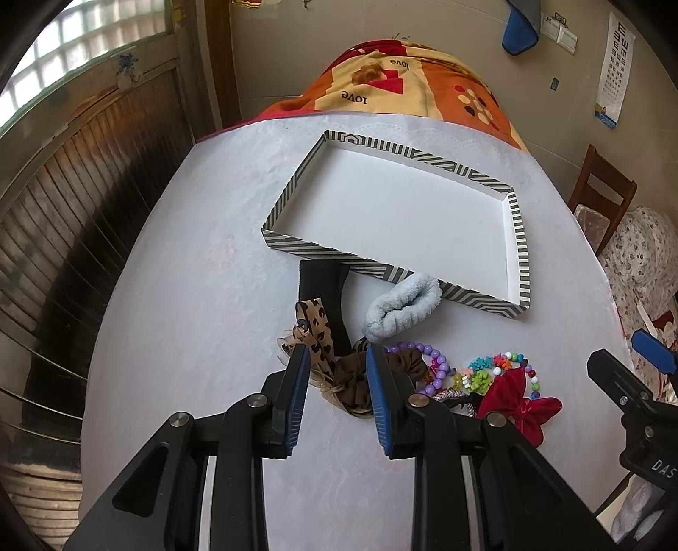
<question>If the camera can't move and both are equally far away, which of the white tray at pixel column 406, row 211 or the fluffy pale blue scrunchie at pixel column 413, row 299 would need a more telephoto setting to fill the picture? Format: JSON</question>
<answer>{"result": "the fluffy pale blue scrunchie"}</answer>
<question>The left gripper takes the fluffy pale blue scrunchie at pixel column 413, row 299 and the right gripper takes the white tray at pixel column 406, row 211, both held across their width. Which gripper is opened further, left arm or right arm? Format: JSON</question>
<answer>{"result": "right arm"}</answer>
